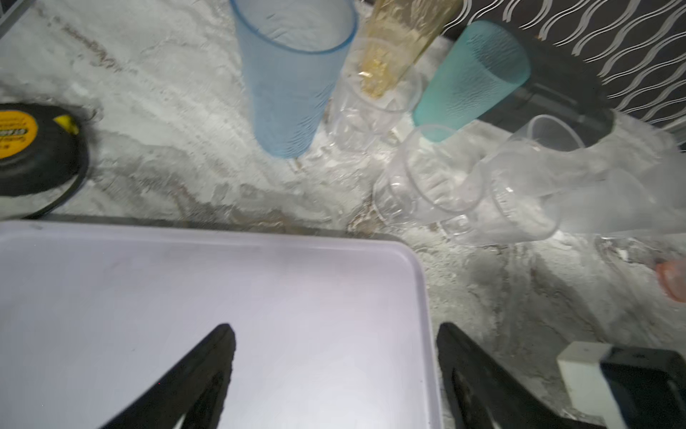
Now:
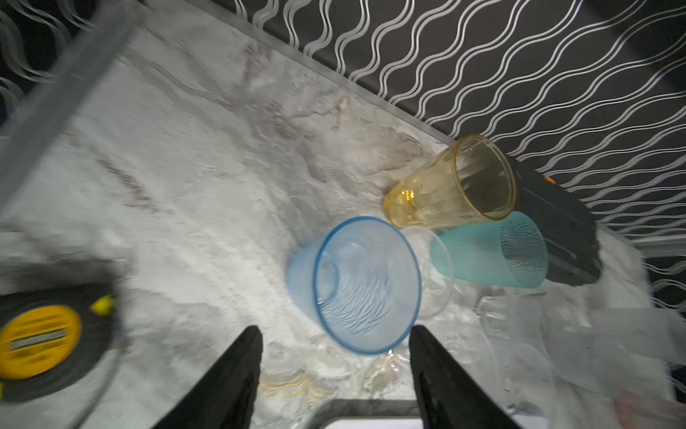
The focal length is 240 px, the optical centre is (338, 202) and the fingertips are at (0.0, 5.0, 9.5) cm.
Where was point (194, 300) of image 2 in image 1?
[161, 143]
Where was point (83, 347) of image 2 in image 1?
[42, 143]
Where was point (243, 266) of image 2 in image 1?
[210, 119]
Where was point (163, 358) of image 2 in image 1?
[132, 188]
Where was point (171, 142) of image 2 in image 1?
[132, 18]
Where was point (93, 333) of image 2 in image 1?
[52, 134]
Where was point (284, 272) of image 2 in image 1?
[253, 126]
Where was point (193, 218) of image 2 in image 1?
[157, 77]
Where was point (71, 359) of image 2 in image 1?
[29, 151]
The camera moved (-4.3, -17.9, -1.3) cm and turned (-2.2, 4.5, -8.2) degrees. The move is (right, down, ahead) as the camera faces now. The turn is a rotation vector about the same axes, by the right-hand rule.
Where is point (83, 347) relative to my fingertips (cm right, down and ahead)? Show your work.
In image 1: (42, 143)
Lens distortion: small
Without the rotation = (42, 143) rotated by (2.2, -4.5, 8.2) degrees = (-2, 78)
Parallax in y = 78 − 347 = -269 px
Pixels from centre = 78 − 202 = -124 px
Depth = (focal length × move down − pixels from centre × move ahead) / parallax = (240 × (-17.9) − (-124) × (-1.3)) / (-269) = (-4296 − 161.2) / (-269) = -4457.2 / (-269) = 16.6 cm
Right of the camera ≈ -17.6 cm
Down from the camera ≈ 9.4 cm
Offset = (right, down, depth) − fingertips = (-17.6, 9.4, 16.6) − (0.0, 5.0, 9.5) = (-17.6, 4.4, 7.1) cm
Between the fingers? no
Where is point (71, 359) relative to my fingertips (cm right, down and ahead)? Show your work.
In image 1: (29, 151)
Lens distortion: small
Without the rotation = (29, 151) rotated by (2.2, -4.5, 8.2) degrees = (-19, 84)
Parallax in y = 84 − 359 = -275 px
Pixels from centre = 84 − 202 = -118 px
Depth = (focal length × move down − pixels from centre × move ahead) / parallax = (240 × (-17.9) − (-118) × (-1.3)) / (-275) = (-4296 − 153.4) / (-275) = -4449.4 / (-275) = 16.2 cm
Right of the camera ≈ -18.0 cm
Down from the camera ≈ 10.0 cm
Offset = (right, down, depth) − fingertips = (-18.0, 10.0, 16.2) − (0.0, 5.0, 9.5) = (-18.0, 5.0, 6.7) cm
Between the fingers? no
